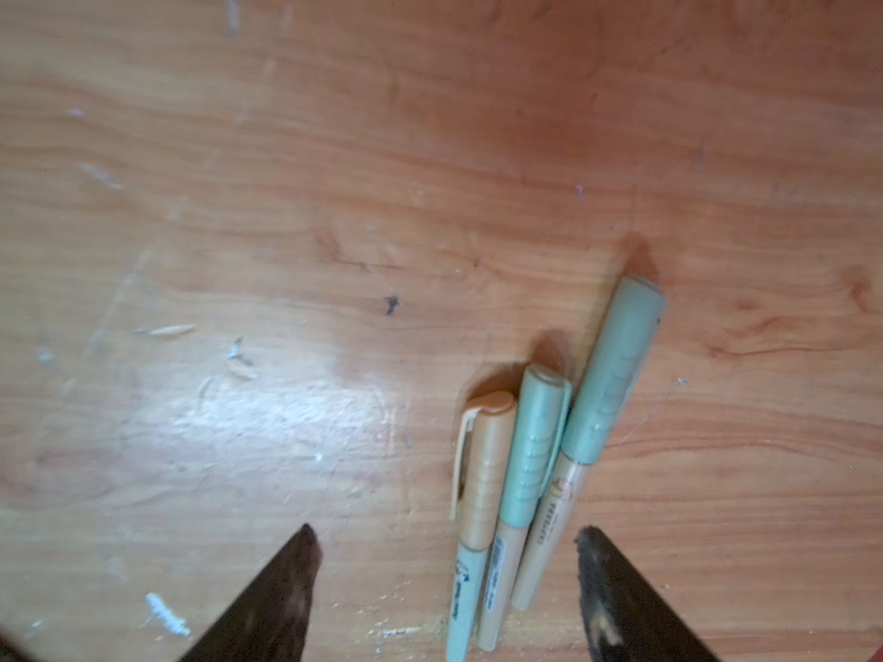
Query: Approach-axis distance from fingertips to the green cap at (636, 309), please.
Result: 1.3 inches
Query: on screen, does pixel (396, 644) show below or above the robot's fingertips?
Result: below
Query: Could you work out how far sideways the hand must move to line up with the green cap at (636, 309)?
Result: right by 2.1 inches
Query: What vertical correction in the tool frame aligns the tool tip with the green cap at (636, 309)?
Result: up by 1.8 inches
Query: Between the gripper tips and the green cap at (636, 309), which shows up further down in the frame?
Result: the gripper tips
